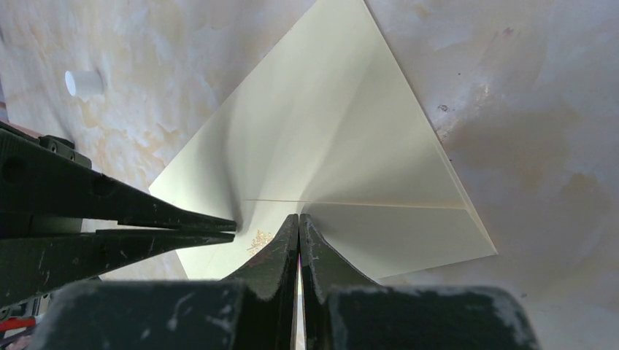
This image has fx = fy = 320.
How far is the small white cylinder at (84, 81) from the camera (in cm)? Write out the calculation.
Physical size ≈ 2.1 cm
Edge pixels: (84, 71), (84, 97)
Size in pixels = 97 − 71 = 26 px
Distance = focal length × physical size / size in pixels = 320 × 2.1 / 26 = 25.8 cm
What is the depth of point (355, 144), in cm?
12.5
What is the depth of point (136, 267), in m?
0.32
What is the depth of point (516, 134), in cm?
9.2
